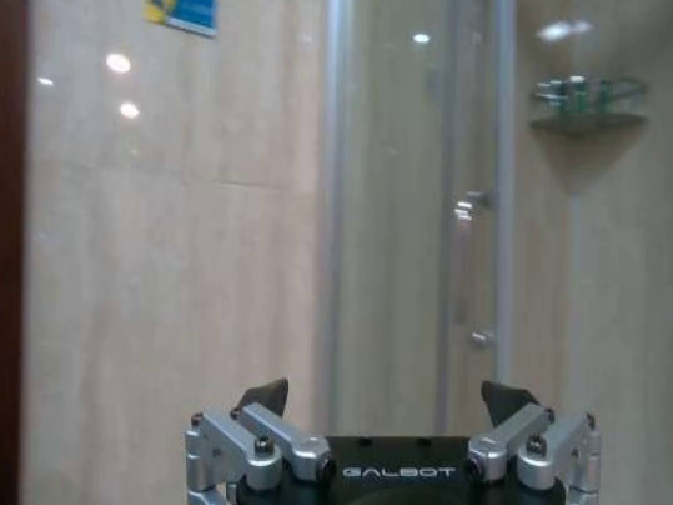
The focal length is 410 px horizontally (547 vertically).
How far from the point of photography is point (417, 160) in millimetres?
629

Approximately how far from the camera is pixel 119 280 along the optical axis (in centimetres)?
74.9

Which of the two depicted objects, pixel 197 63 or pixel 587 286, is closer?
pixel 197 63

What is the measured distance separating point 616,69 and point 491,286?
95.3 cm

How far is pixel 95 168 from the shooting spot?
2.410 feet

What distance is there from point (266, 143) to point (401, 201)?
31.9 centimetres

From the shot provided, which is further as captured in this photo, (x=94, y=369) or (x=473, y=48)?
(x=94, y=369)

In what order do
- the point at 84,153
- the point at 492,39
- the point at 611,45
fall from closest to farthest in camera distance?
the point at 492,39, the point at 84,153, the point at 611,45

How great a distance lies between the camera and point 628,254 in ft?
3.499

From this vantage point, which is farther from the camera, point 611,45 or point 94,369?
point 611,45

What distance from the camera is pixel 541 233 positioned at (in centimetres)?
116.5

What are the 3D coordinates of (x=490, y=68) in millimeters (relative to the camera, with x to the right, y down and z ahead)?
(202, -181, 521)

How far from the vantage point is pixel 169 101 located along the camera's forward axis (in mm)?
776

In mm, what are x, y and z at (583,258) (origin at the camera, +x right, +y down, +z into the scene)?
(754, 12, 1185)

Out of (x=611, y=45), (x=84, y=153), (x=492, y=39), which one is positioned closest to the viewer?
(x=492, y=39)

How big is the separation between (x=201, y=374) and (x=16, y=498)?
302 mm

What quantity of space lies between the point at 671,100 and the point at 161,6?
46.98 inches

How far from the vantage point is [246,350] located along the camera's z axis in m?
0.833

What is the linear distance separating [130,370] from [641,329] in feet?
3.982

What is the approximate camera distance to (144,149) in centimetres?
76.1

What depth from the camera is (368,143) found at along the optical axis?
80.5cm

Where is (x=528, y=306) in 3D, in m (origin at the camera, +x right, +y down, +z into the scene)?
(0.564, 0.118, 1.149)

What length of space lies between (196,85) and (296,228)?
279 mm
